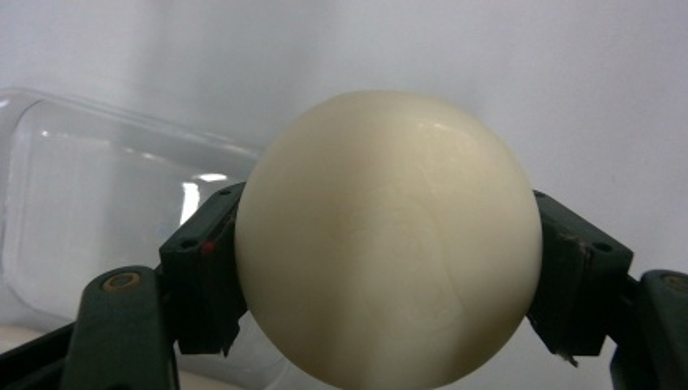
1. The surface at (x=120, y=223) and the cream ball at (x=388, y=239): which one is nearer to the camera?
The cream ball at (x=388, y=239)
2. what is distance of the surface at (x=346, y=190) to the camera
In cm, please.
6.8 cm
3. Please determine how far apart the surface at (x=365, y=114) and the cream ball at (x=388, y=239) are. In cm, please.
2.5 cm
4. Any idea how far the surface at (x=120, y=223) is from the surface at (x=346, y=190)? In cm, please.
12.4 cm
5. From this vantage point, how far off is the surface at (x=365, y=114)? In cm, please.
6.9 cm
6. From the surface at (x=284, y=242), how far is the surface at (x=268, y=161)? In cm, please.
1.7 cm
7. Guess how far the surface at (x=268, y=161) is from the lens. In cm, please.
7.3 cm
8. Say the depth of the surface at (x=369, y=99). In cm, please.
7.1 cm
